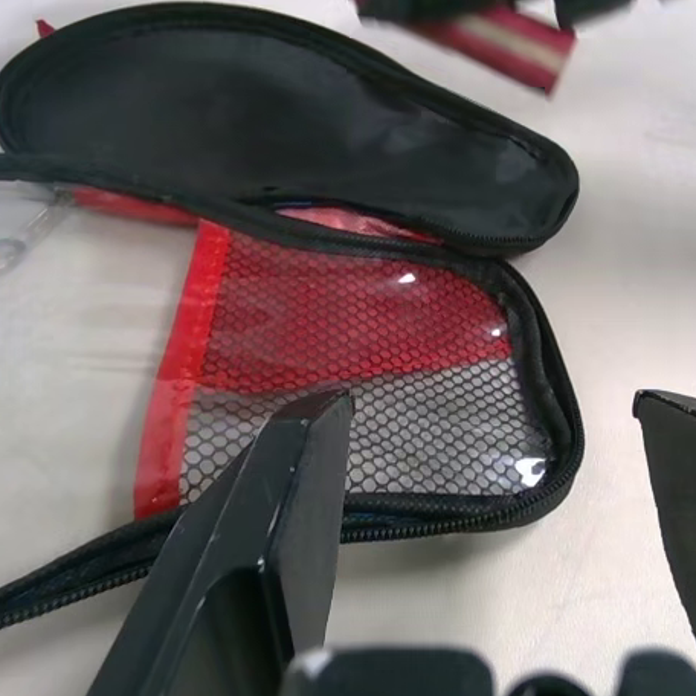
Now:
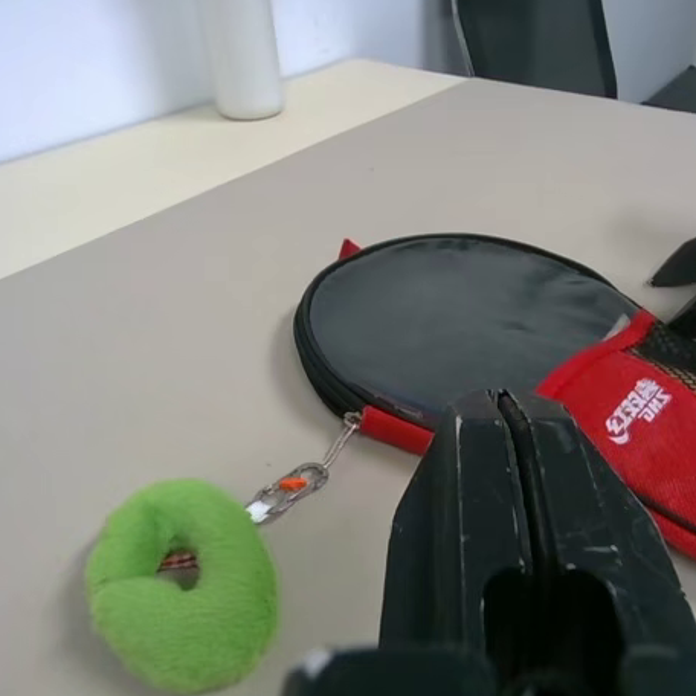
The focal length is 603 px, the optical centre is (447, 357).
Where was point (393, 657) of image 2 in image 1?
on the gripper
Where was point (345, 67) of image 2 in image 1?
out of view
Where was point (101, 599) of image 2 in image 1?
out of view
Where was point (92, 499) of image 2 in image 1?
out of view
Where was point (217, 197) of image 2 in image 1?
out of view
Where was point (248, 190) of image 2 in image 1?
out of view
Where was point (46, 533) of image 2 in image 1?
out of view
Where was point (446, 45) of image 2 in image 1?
out of view
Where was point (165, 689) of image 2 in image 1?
out of view
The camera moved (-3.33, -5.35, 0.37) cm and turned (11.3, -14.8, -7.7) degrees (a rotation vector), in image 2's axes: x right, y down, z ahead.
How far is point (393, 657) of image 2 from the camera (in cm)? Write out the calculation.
Same point in image 1: it moves with the camera, so can't triangulate
Depth by eye ≈ 4.9 cm
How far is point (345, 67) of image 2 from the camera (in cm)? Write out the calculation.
Same point in image 1: out of view, so can't triangulate
Depth by eye ≈ 80.9 cm
